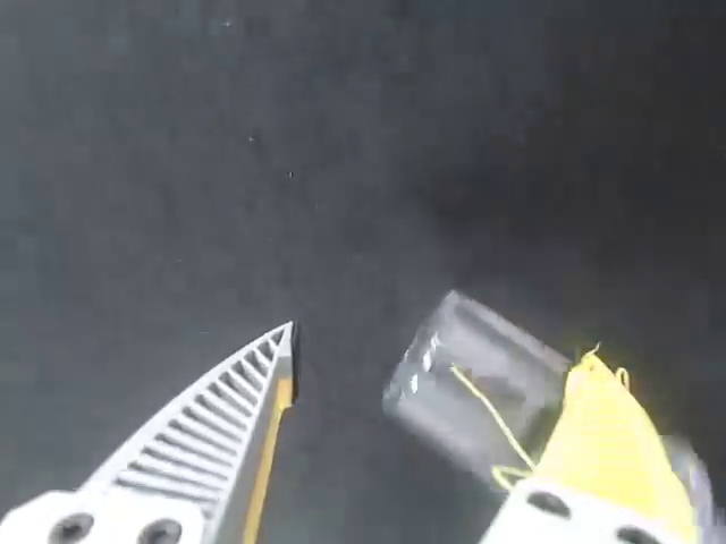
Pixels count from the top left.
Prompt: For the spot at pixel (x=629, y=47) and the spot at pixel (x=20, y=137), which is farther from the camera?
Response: The spot at pixel (x=20, y=137)

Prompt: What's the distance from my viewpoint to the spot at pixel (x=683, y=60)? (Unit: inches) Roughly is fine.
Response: 6 inches

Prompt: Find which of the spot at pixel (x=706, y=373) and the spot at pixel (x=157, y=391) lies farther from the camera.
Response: The spot at pixel (x=157, y=391)

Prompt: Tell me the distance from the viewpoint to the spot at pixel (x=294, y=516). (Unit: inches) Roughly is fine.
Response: 8 inches

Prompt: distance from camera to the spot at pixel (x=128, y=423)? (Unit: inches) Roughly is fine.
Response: 8 inches

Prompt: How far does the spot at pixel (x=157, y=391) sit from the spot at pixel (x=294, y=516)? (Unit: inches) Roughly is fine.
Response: 3 inches

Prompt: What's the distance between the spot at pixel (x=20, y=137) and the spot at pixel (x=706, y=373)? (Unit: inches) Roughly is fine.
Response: 10 inches

